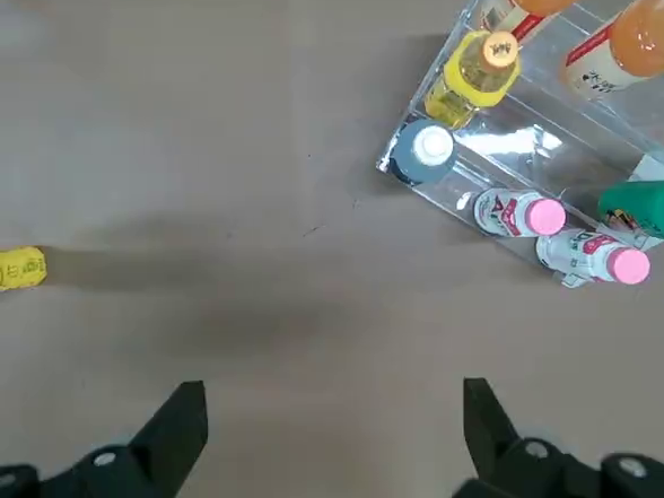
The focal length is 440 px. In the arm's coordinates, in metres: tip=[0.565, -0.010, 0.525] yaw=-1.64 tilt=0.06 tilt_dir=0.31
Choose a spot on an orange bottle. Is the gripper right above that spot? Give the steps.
Orange bottle: at (661, 29)
Where the gripper would land: (365, 243)
Offset right in the image: about 0.222 m
Offset up in the image: about 0.187 m
Image right, in the arm's axes = (cos(yaw), sin(yaw)) = (cos(-1.64), sin(-1.64)) = (-0.069, -0.998)
Image up, in the arm's axes = (-sin(yaw), cos(yaw)) = (0.998, -0.069)
Move = offset right * image right + offset up * image up = 0.222 * (-0.069, -0.998) + 0.187 * (0.998, -0.069) = (0.171, -0.234) m
Target = tip + move = (0.565, -0.010) + (0.171, -0.234) = (0.736, -0.244) m
Distance to move = sqrt(0.171^2 + (-0.234)^2) = 0.290 m
Lined up (within 0.02 m)? 0.290 >= 0.02, so no
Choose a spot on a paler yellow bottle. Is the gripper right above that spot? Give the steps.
Paler yellow bottle: at (480, 71)
Where the gripper would land: (365, 243)
Offset right in the image: about 0.102 m
Offset up in the image: about 0.172 m
Image right, in the arm's axes = (cos(yaw), sin(yaw)) = (cos(-1.64), sin(-1.64)) = (-0.069, -0.998)
Image up, in the arm's axes = (-sin(yaw), cos(yaw)) = (0.998, -0.069)
Move = offset right * image right + offset up * image up = 0.102 * (-0.069, -0.998) + 0.172 * (0.998, -0.069) = (0.165, -0.114) m
Target = tip + move = (0.565, -0.010) + (0.165, -0.114) = (0.730, -0.124) m
Distance to move = sqrt(0.165^2 + (-0.114)^2) = 0.201 m
Lined up (within 0.02 m)? 0.201 >= 0.02, so no
